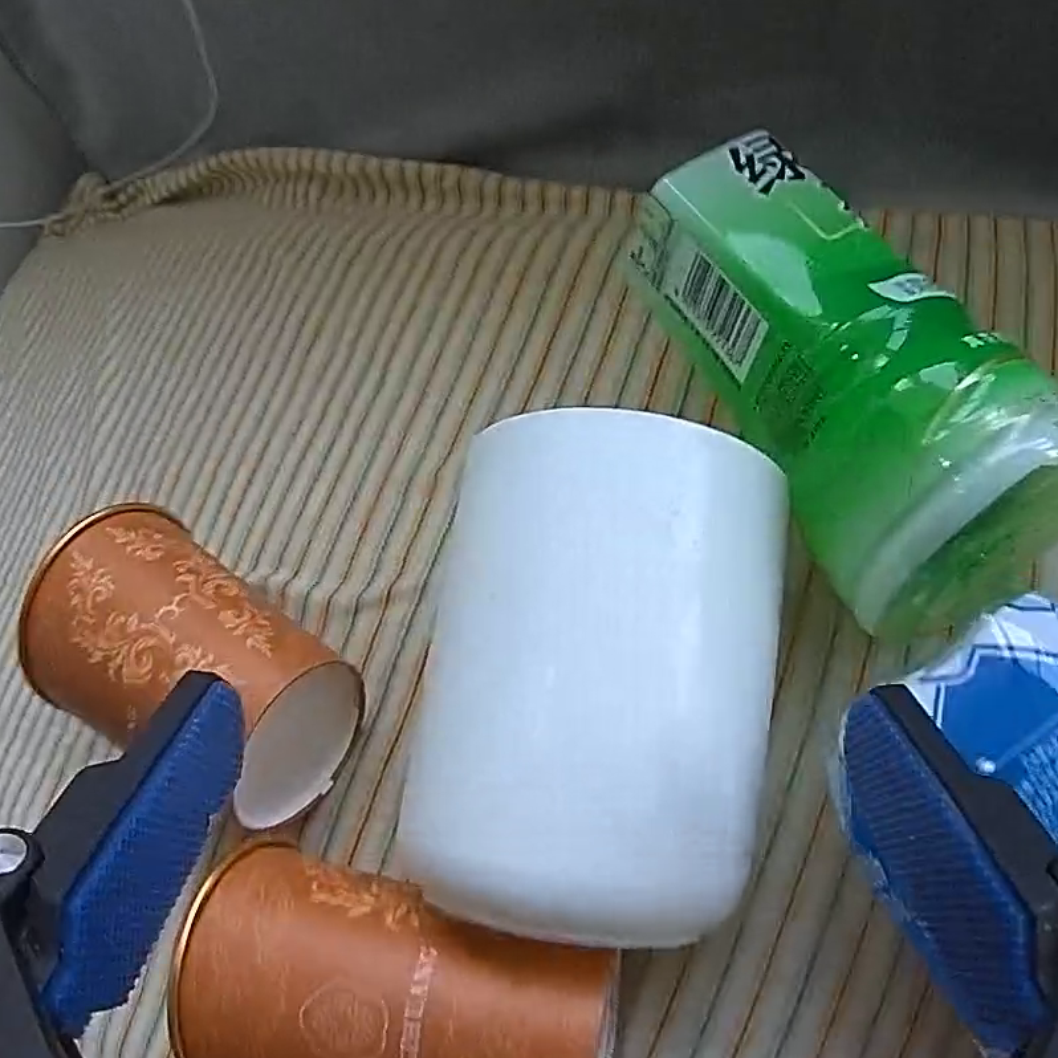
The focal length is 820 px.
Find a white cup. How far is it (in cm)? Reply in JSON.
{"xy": [585, 766], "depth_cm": 12.8}
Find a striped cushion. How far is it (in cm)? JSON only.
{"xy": [276, 348], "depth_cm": 30.3}
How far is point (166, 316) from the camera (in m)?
0.340
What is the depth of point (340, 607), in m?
0.239
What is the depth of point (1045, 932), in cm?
5.6
